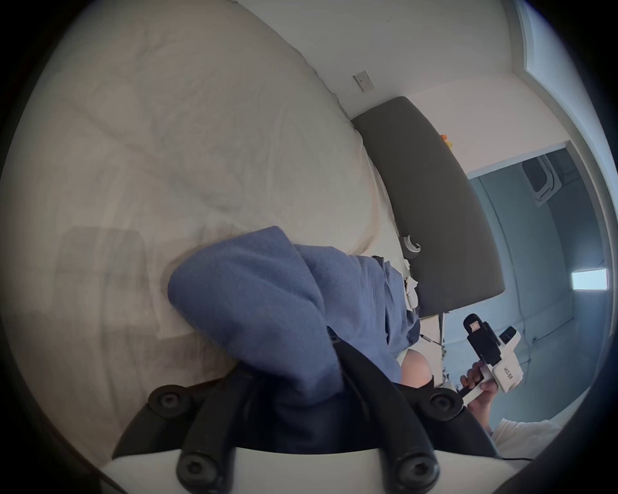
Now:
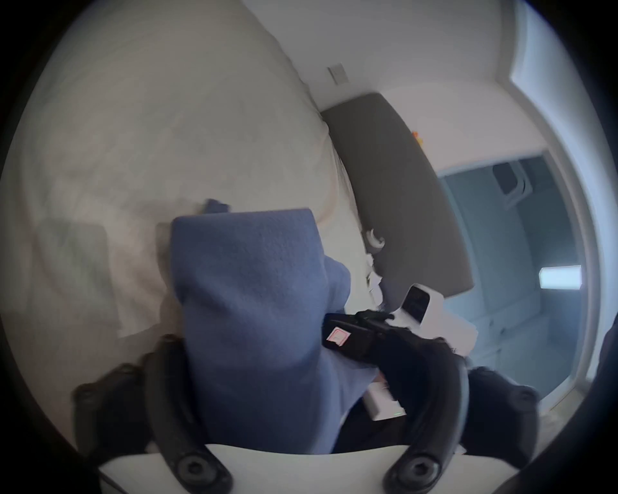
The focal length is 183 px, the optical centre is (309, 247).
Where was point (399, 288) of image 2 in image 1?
[433, 293]
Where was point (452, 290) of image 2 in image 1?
[484, 294]
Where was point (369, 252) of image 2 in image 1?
[406, 257]
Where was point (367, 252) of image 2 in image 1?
[404, 257]
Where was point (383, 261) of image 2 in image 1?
[419, 266]
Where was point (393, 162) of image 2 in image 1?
[425, 168]
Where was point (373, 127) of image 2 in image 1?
[403, 133]
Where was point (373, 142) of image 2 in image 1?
[404, 148]
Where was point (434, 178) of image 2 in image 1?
[465, 180]
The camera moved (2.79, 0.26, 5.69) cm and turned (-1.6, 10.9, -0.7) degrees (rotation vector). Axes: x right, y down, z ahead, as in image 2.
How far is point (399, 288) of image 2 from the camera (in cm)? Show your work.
In image 1: (433, 293)
Lens distortion: too large to triangulate
Depth by eye: about 78.5 cm
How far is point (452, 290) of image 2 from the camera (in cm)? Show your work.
In image 1: (484, 294)
Lens distortion: too large to triangulate
Depth by eye: about 67.5 cm
